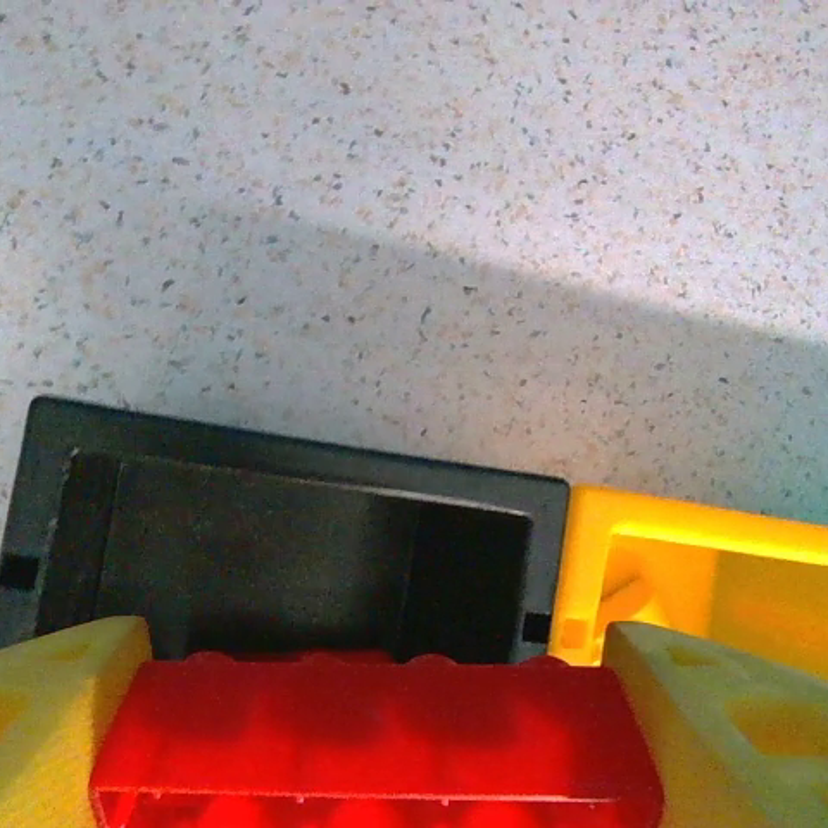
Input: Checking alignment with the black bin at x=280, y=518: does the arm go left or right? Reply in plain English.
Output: To grasp the black bin at x=280, y=518, the jaws have to slide left.
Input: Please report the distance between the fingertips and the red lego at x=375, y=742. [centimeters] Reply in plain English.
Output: From the end effector fingertips to the red lego at x=375, y=742 it is 1.5 centimeters.
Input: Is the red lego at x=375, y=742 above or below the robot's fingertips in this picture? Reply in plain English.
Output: The red lego at x=375, y=742 appears below the robot's fingertips in the picture.
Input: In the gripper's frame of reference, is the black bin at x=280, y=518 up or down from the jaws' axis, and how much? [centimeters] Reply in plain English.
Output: The up/down move of the end effector in its own frame that lines it up with the black bin at x=280, y=518 is 5.6 centimeters down.
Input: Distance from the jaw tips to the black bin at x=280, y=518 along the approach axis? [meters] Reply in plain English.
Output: Measured along the approach axis, the fingertips are short of the black bin at x=280, y=518 by 0.111 meters.
